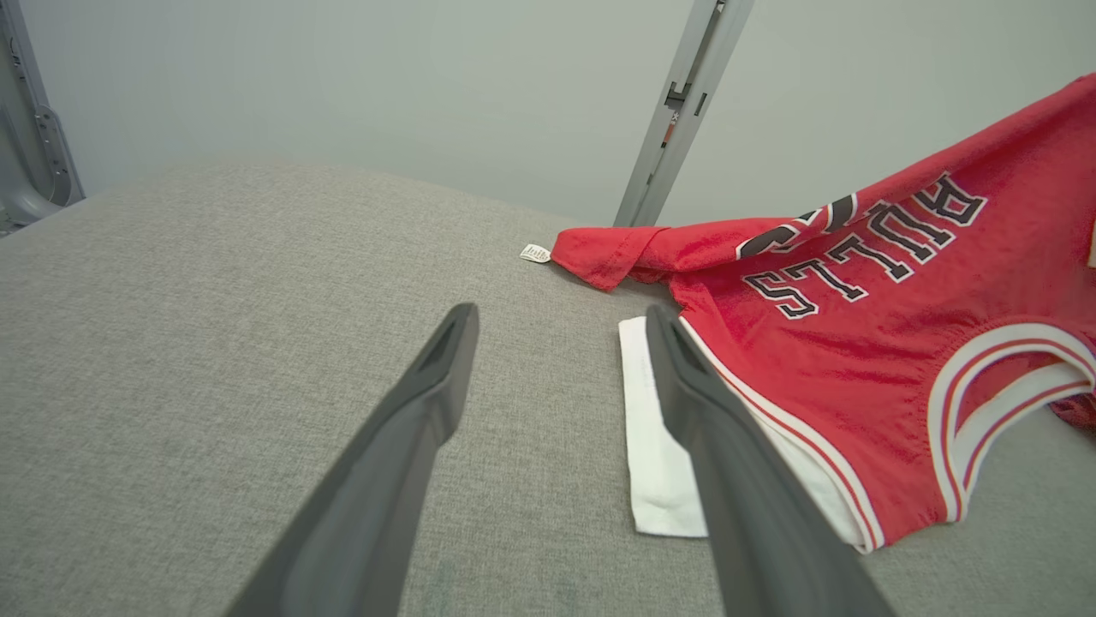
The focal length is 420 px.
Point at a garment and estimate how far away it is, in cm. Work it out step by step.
Position in the image: (888, 315)
Edge pixels: (834, 201), (929, 524)
Size in pixels = √((929 - 834)² + (524 - 201)²) = 337 px
Actual size ≈ 20.4 cm
Distance = focal length · actual size / size in pixels = 420 · 20.4 / 337 = 25.4 cm
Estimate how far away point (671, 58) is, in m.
0.62
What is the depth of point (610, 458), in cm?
21.2
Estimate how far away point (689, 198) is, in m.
0.75
